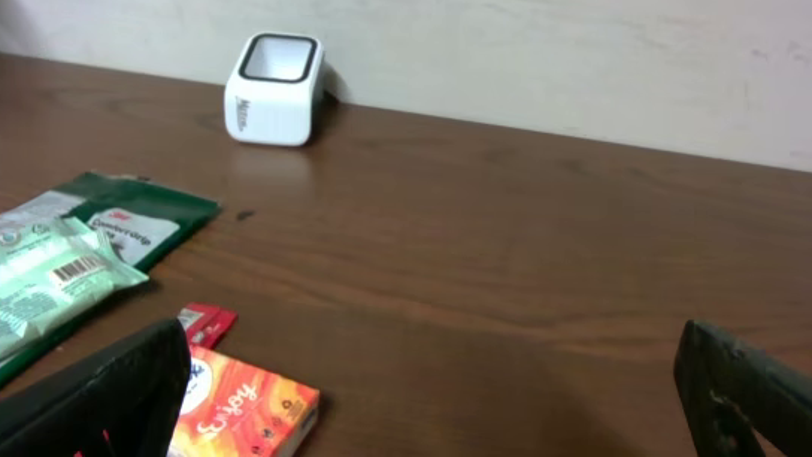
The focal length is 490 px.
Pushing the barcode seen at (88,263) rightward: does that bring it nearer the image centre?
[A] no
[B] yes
B
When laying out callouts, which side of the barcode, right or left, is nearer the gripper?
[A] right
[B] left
A
